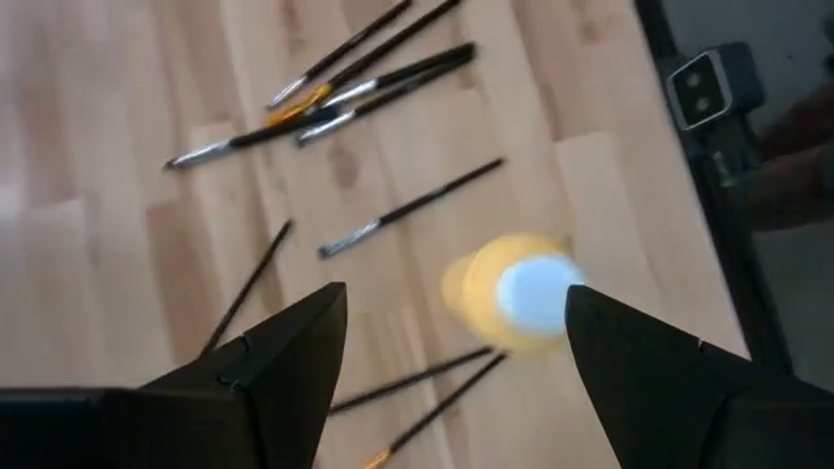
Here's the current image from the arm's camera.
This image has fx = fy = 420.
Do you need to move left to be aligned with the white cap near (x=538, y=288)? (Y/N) N.
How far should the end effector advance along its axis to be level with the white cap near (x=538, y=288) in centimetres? 3.7
